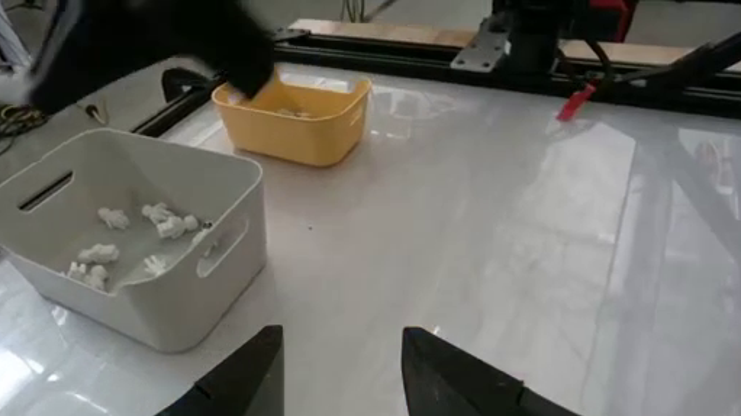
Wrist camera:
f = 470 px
> How far is the orange-yellow tray at 290,119 beyond where the jaws currently end, along the gripper axis, in centimetres? Return JSON.
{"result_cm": 36.4}
> Along the gripper's forward direction, how far do the fingertips have left to the grey rectangular plastic tray at 123,231, in centimetres? Return JSON.
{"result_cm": 31.7}
> To aim at the orange-yellow tray at 290,119, where should the TCP go, across and up or down, in centimetres? Return JSON. Positive means right and down.
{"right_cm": -2.2, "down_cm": -3.4}
> How far is the grey rectangular plastic tray at 123,231 displaced sideways from the gripper fingers, in centimetres? Return JSON. Use signs: + is right.
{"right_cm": -17.4}
